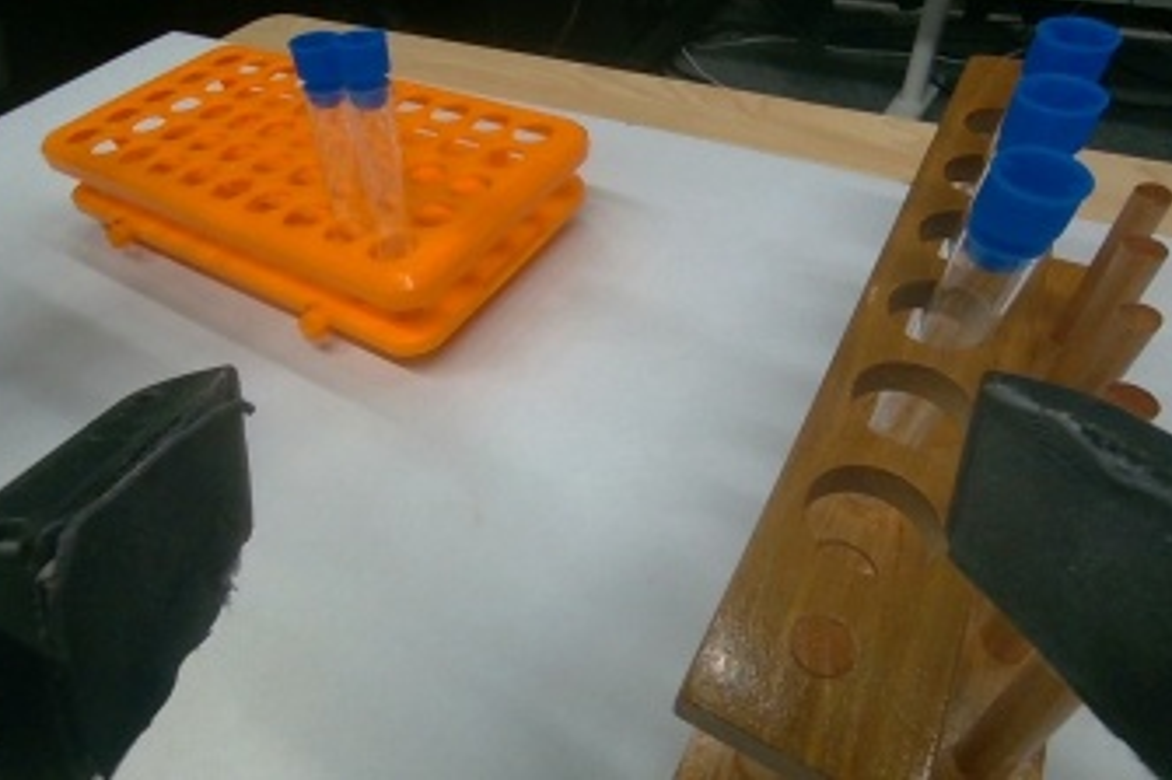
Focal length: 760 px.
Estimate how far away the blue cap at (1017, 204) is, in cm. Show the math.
Physical size ≈ 1.5 cm
Edge pixels: (984, 181), (1058, 233)
Size in pixels = √((1058 - 984)² + (233 - 181)²) = 90 px
Depth = focal length × physical size / size in pixels = 760 × 1.5 / 90 = 12.7 cm
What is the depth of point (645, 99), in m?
0.472
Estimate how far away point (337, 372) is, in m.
0.296
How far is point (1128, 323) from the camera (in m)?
0.175
